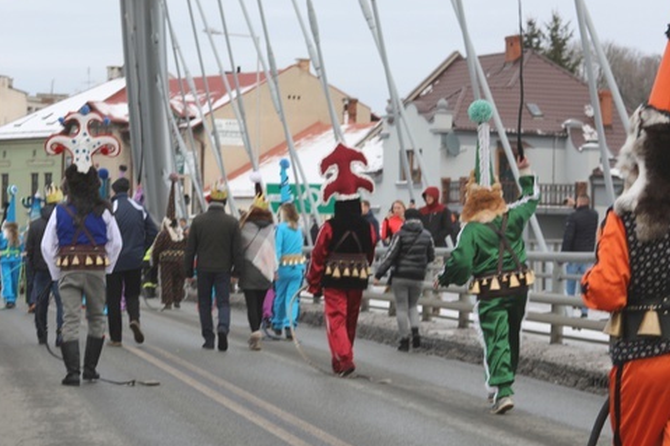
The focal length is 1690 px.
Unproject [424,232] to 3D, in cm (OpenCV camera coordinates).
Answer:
(95, 10, 1788)

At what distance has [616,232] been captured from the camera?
607 cm

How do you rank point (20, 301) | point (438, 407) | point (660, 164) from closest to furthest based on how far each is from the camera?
point (660, 164) → point (438, 407) → point (20, 301)

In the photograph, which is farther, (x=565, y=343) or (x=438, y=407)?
(x=565, y=343)

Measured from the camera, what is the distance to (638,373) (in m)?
6.02

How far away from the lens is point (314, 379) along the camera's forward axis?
567 inches

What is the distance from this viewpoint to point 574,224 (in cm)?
2269

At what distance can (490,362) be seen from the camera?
11.8 m

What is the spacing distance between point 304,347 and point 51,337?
11.1 ft

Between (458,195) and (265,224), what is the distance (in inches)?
1831

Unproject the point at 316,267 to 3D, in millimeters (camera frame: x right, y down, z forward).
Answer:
(-162, 398, 14993)

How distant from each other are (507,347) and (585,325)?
126 inches

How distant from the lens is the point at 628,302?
611cm

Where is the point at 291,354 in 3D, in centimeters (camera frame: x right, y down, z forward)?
(-45, 135, 1732)

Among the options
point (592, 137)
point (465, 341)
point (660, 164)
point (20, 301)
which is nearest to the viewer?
point (660, 164)

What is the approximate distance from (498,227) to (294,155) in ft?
50.8

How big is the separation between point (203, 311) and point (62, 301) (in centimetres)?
411

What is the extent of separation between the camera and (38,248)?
17390 mm

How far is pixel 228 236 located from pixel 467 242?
656cm

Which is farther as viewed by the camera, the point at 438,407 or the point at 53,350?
the point at 53,350

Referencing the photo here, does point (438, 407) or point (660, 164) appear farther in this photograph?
point (438, 407)

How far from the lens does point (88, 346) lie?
547 inches

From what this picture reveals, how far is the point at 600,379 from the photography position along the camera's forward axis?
13915 millimetres
